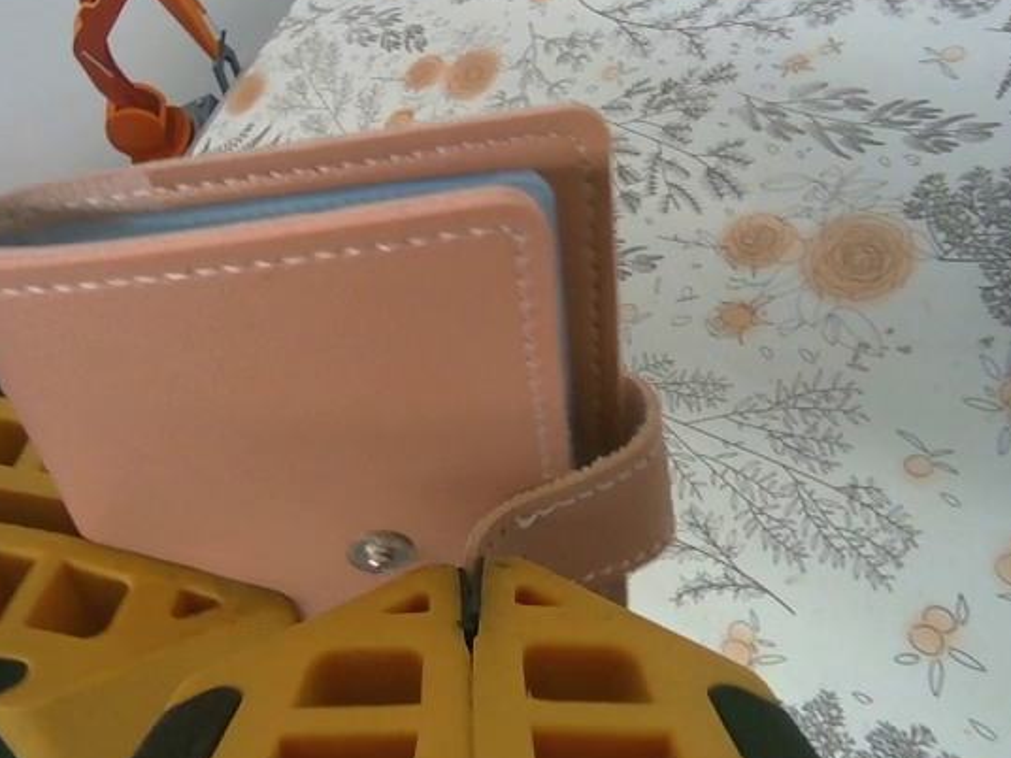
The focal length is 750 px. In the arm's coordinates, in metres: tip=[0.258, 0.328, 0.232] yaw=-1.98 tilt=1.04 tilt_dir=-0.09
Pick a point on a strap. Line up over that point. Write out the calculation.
Strap: at (598, 523)
Where the gripper would land: (769, 686)
Error right in the picture ≈ 0.014 m, ignoring height (the point only appears left of the landing spot because of the viewpoint)
Error up in the picture ≈ 0.010 m
Picture right, in the arm's axes = (cos(yaw), sin(yaw)) = (cos(-1.98), sin(-1.98)) = (-0.398, -0.917)
Picture up, in the arm's axes = (-sin(yaw), cos(yaw)) = (0.917, -0.398)
Move = error right × picture right + error up × picture up = 0.014 × (-0.398, -0.917) + 0.010 × (0.917, -0.398) = (0.004, -0.017) m
New position = tip + move = (0.258, 0.328) + (0.004, -0.017) = (0.262, 0.311) m
Length of the move = √(0.004² + (-0.017)²) = 0.017 m
Already lined up (within 0.02 m)? 0.017 < 0.02, so yes
